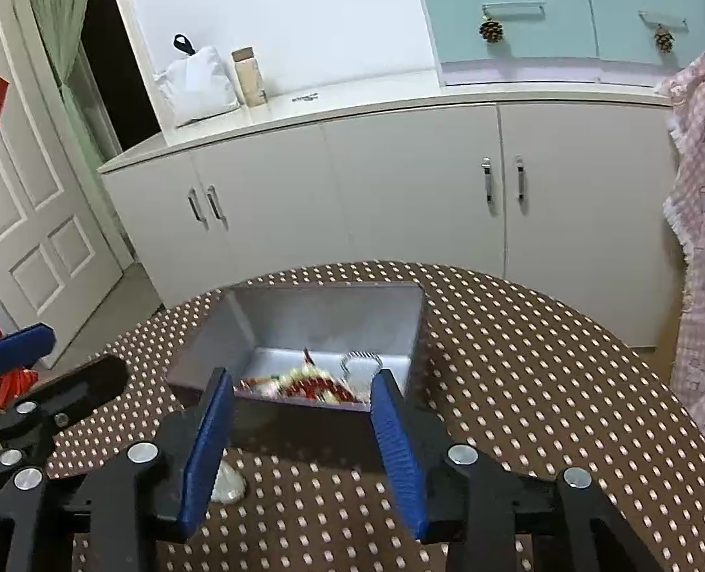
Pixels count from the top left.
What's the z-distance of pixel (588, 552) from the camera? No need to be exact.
5cm.

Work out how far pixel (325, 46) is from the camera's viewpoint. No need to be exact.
109cm.

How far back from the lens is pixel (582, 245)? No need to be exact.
80cm.

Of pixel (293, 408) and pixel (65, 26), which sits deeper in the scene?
Pixel (65, 26).

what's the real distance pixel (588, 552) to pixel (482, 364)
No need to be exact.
22cm.

